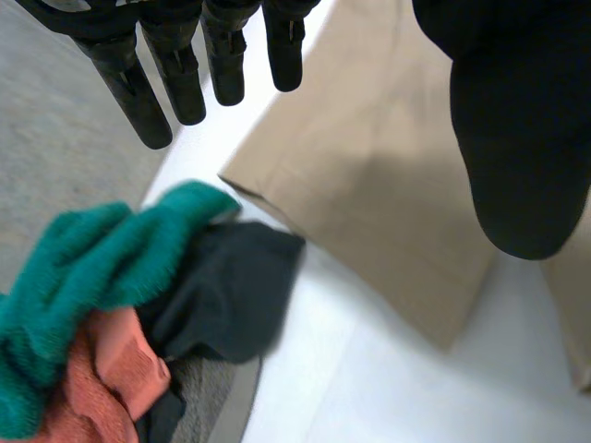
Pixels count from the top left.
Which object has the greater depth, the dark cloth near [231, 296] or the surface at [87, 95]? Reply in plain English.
Probably the surface at [87, 95].
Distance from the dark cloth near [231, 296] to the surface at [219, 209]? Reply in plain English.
Somewhere around 11.5 centimetres.
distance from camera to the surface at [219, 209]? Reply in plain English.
Approximately 33.4 centimetres.
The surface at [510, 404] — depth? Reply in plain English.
The camera is 14.9 centimetres from the surface at [510, 404].
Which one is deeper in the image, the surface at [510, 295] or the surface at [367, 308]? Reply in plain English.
Looks like the surface at [367, 308].
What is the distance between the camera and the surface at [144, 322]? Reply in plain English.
I'd estimate 26.4 centimetres.
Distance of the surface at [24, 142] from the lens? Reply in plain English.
53.6 centimetres from the camera.
